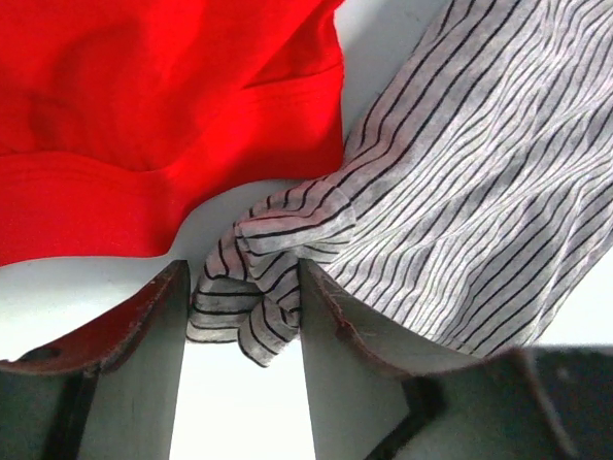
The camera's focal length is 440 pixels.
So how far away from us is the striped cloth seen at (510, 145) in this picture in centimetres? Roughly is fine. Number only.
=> 18
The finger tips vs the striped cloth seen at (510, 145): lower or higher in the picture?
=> lower
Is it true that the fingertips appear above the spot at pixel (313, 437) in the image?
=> yes
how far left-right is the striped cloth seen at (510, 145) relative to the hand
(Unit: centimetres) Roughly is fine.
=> 11 right
